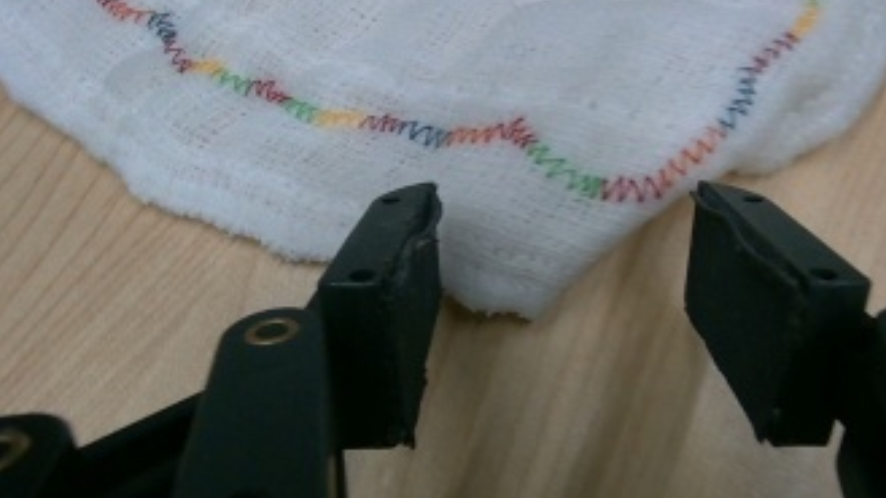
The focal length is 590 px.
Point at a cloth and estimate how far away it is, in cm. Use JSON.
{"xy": [292, 65], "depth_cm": 13.2}
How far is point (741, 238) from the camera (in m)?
0.08
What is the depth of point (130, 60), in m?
0.13
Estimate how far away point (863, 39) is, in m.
0.13
